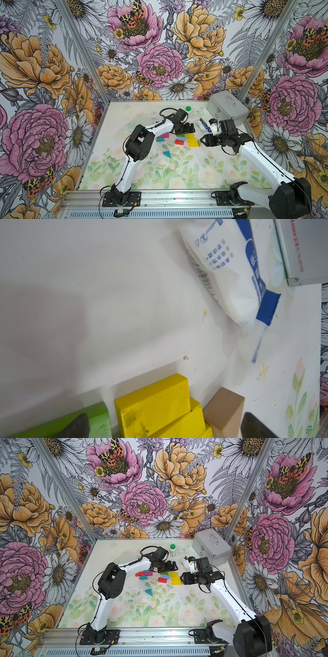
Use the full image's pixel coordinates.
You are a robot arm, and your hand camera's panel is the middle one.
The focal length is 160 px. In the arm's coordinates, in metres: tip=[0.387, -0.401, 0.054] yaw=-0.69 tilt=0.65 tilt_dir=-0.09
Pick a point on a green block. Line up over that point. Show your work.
Green block: at (96, 427)
Going straight down, the gripper lands at: (145, 399)
Gap right in the picture: about -0.034 m
Gap up in the picture: about -0.007 m
Picture right, in the arm's axes = (cos(yaw), sin(yaw)) = (cos(-0.69), sin(-0.69)) = (0.771, -0.637)
Picture up, in the arm's axes = (-sin(yaw), cos(yaw)) = (0.637, 0.771)
Move = gap right * picture right + gap up * picture up = -0.034 * (0.771, -0.637) + (-0.007) * (0.637, 0.771) = (-0.031, 0.016) m
Goal = tip + move = (0.387, -0.401) + (-0.031, 0.016) = (0.356, -0.385) m
Distance to move = sqrt((-0.031)^2 + 0.016^2) = 0.035 m
Lined up before the move (within 0.02 m)? 0.035 >= 0.02, so no
